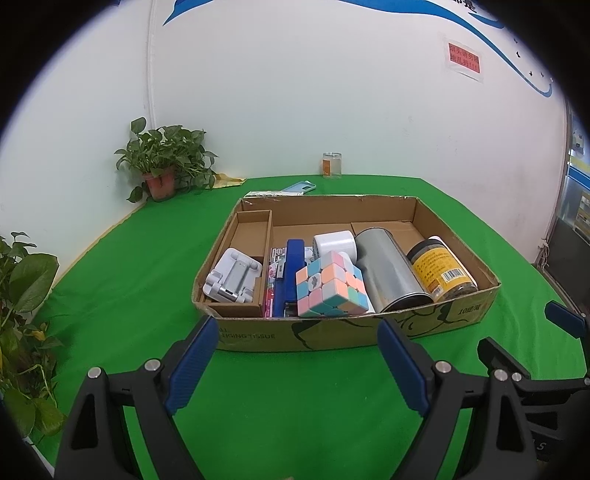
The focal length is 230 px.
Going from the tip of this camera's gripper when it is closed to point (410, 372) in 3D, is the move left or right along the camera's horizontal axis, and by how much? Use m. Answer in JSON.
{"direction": "right", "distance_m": 0.043}

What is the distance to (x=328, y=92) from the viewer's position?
0.787m

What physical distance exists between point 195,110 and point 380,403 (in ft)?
3.776

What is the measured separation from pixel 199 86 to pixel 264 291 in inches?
39.39

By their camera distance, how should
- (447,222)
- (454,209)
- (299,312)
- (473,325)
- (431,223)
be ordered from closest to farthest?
(299,312) → (473,325) → (431,223) → (447,222) → (454,209)

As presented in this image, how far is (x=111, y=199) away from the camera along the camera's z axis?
65.7cm

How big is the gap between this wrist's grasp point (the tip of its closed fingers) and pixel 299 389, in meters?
0.149

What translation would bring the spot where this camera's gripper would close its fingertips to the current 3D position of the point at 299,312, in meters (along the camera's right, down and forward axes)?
(0.003, 0.023, 0.092)

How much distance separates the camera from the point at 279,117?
849 millimetres

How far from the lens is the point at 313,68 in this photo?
72.2 cm

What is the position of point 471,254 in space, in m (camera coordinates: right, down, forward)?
(0.303, 0.001, 0.307)

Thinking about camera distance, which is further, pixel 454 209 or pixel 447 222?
pixel 454 209

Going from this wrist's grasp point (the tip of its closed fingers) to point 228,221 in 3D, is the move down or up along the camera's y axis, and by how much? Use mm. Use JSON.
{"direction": "up", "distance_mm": 96}

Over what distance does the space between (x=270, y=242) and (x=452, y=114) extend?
1.161 metres

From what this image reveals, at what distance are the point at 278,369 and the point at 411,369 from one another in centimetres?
21.2

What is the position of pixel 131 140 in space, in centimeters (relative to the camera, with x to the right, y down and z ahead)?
(-71.3, -49.3, 69.7)

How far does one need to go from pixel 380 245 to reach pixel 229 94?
0.925m

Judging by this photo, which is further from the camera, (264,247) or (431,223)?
(431,223)

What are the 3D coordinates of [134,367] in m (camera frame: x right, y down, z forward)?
(-0.228, 0.158, 0.230)

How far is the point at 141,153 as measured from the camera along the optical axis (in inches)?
25.72

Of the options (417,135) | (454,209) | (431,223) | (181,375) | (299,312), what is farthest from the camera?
(417,135)

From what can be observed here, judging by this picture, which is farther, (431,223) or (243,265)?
(431,223)

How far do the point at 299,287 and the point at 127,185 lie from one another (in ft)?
3.087

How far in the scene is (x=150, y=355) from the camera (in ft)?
0.823

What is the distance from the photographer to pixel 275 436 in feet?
0.578

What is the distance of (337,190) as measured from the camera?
79.4 cm

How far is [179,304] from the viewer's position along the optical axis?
1.109 feet
